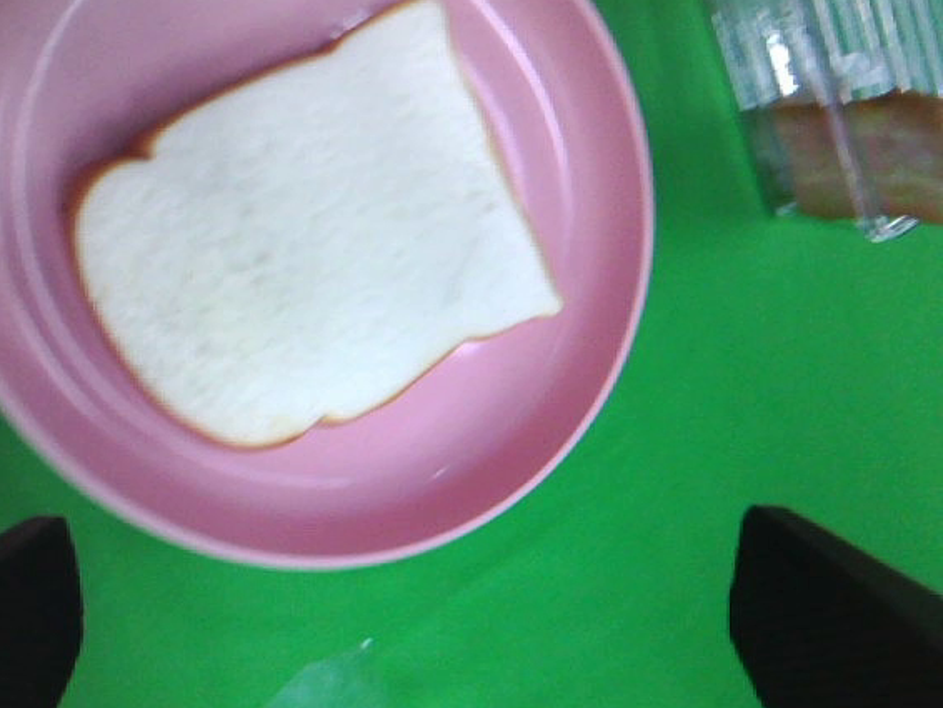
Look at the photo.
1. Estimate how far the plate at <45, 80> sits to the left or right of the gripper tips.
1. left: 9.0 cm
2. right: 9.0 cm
1
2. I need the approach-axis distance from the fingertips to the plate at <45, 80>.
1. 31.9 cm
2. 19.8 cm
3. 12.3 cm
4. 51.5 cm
3
